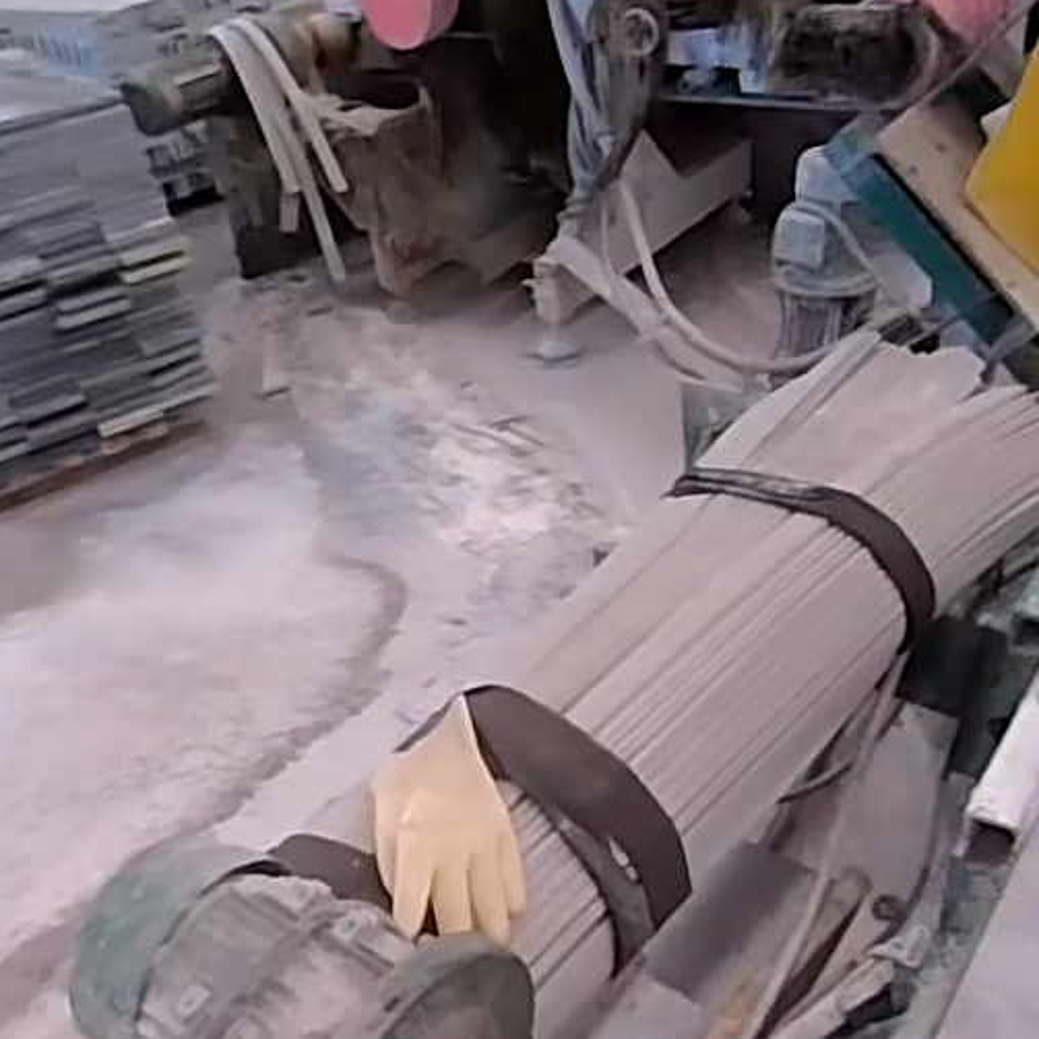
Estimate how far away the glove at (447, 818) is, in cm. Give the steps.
Endpoints: (436, 716), (504, 942)
Physical size ≈ 19.7 cm
Size in pixels = sqrt((504 - 436)^2 + (942 - 716)^2) = 236 px
Focal length ≈ 1160 px
Distance = focal length * physical size / size in pixels = 1160 * 19.7 / 236 = 96.8 cm
